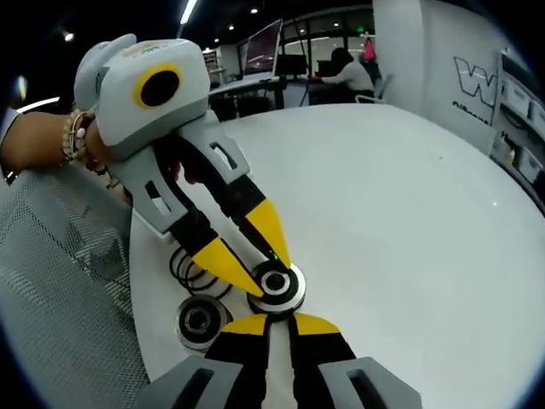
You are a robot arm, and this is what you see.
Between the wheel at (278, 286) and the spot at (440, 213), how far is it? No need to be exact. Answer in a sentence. The distance separating the spot at (440, 213) and the wheel at (278, 286) is roughly 23 cm.
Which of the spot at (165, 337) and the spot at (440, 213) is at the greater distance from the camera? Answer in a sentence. Of the spot at (165, 337) and the spot at (440, 213), the camera is farther from the spot at (440, 213).
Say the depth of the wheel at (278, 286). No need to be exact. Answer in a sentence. The distance between the lens and the wheel at (278, 286) is 12 cm.
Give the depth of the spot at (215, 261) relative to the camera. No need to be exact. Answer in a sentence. Measured from the camera, the spot at (215, 261) is 10 cm away.
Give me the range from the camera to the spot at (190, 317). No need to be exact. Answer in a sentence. The spot at (190, 317) has a depth from the camera of 10 cm.
